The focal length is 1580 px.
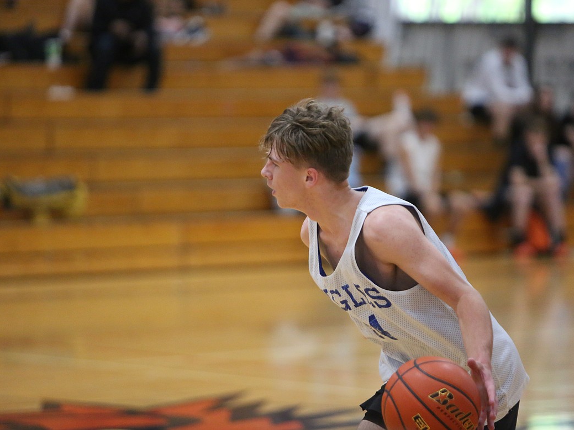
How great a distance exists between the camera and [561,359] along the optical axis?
9.06 metres

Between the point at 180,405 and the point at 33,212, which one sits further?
the point at 33,212

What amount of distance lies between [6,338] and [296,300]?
3547 millimetres

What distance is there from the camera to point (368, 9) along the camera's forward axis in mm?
25758

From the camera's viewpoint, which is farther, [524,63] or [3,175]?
[524,63]

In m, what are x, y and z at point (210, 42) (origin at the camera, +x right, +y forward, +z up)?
(-1.10, 22.71, 2.48)

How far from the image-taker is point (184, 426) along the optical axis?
6674 mm

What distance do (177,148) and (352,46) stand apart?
17.3 feet

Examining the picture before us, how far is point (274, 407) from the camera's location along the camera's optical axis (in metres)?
7.24

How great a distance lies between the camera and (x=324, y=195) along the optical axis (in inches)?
173

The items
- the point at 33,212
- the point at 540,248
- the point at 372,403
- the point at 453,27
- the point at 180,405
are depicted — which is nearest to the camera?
the point at 372,403

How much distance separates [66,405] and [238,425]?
3.51 feet

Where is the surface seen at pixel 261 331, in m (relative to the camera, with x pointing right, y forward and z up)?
(-0.18, 11.02, -0.81)

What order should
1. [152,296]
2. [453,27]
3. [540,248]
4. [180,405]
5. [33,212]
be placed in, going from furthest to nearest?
[453,27] > [540,248] > [33,212] > [152,296] > [180,405]

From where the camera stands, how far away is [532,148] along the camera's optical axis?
19.3 meters

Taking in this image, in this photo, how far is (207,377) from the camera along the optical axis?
8.45m

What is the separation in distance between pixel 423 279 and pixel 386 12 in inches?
843

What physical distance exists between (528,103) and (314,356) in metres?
11.9

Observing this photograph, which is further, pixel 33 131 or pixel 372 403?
pixel 33 131

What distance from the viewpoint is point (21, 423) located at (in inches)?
266

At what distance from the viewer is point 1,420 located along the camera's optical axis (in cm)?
682

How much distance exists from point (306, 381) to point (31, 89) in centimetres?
1205

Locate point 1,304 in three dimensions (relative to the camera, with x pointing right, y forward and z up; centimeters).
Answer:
(-235, 1303, -74)
